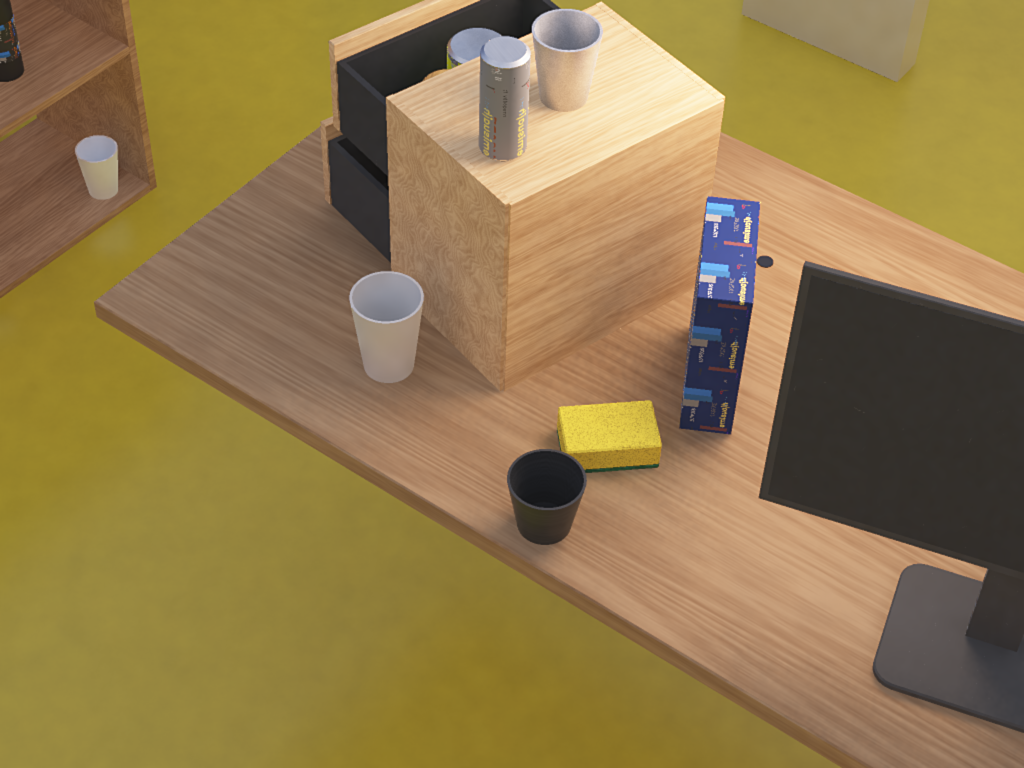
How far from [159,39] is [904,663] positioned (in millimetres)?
2416

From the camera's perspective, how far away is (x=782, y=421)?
1.841 metres

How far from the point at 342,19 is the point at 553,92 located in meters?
1.908

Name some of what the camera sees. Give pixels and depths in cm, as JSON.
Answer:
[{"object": "box", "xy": [720, 314], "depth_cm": 203.6}, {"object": "sponge", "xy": [610, 436], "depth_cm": 211.7}]

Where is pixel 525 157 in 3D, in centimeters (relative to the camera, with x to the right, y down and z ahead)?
(1.5, -24.8, 205.2)

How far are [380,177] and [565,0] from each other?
1.654 metres

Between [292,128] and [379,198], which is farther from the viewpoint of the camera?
[292,128]

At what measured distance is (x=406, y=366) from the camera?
2.206 m

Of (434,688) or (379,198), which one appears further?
(434,688)

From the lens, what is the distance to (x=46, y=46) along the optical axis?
3.271 m

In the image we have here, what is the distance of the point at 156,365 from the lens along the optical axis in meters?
3.219

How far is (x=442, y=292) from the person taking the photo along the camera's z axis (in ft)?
7.289

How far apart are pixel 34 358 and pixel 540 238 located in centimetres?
144.0

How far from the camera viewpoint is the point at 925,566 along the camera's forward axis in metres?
2.040

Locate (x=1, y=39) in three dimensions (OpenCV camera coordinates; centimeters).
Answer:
(-85.6, -57.8, 313.8)

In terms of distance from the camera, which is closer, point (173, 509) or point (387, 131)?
point (387, 131)

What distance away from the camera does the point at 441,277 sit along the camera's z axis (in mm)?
2206

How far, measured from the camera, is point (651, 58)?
7.143 ft
